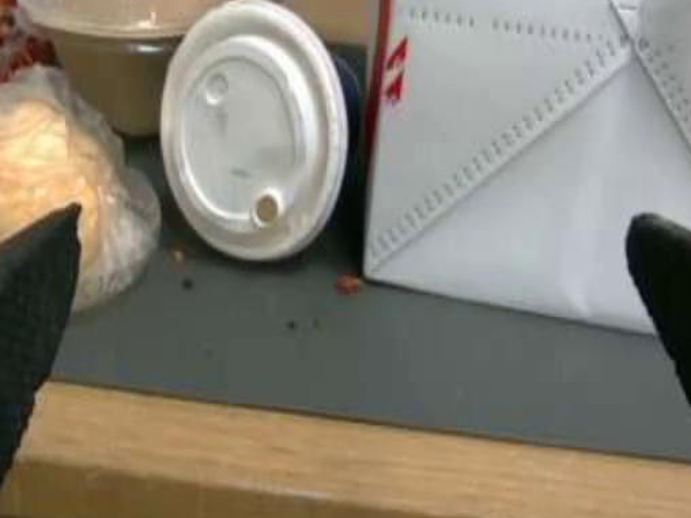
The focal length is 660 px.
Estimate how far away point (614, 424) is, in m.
0.251
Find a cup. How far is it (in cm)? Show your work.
Location: (257, 129)
Endpoints: (159, 131), (348, 131)
Apparent size = 348 - 159 = 189 px
Real size ~ 9.2 cm
Distance = focal length * real size / apparent size = 660 * 9.2 / 189 = 32.1 cm
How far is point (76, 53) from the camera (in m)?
0.365
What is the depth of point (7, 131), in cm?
27.8
